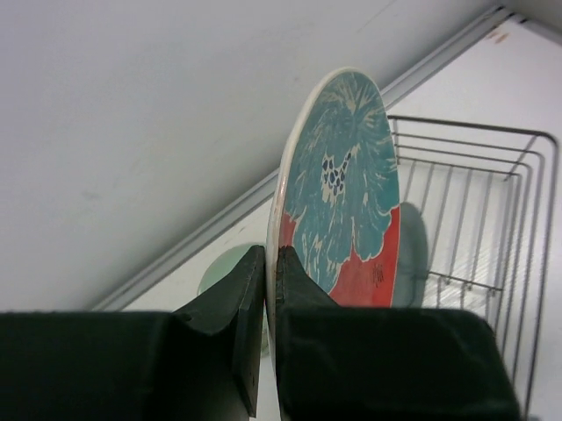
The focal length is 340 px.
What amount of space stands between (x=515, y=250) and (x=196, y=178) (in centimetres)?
54.3

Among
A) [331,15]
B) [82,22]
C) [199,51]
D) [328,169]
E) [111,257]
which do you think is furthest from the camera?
[111,257]

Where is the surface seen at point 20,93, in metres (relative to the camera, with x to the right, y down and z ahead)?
(-0.307, -0.142, 0.396)

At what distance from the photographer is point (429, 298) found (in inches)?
20.57

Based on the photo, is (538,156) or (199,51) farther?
(538,156)

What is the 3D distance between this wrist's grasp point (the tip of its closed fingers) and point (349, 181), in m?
0.107

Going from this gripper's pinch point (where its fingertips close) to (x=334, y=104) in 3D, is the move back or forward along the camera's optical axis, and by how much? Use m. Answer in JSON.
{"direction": "forward", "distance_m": 0.038}

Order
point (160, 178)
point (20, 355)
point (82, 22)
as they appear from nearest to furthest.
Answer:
point (20, 355), point (82, 22), point (160, 178)

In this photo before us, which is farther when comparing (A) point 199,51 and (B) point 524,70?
(B) point 524,70

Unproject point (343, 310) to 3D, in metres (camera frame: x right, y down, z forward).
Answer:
(0.006, 0.010, 0.035)

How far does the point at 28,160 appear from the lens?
1.495ft

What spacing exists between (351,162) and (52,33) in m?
0.368

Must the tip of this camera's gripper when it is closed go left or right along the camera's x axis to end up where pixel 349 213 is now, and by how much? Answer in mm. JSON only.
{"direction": "right", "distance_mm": 52}

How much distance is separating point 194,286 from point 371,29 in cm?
57.0

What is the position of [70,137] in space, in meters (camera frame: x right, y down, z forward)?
(-0.290, -0.106, 0.463)

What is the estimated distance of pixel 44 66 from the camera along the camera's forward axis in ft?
1.277

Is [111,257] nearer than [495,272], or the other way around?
[495,272]

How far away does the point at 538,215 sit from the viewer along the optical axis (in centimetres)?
52.5

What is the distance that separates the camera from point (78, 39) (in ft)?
1.273

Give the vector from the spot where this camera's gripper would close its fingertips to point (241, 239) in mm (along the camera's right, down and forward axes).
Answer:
(-76, 30, 516)

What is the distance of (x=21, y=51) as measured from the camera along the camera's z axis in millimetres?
369

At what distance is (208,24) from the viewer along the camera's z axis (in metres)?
0.452

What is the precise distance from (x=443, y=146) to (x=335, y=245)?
0.487 metres

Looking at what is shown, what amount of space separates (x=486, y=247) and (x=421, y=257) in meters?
0.118

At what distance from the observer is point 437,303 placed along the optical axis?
0.517 metres

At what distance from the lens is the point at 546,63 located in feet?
2.018

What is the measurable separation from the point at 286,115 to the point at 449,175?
308 millimetres
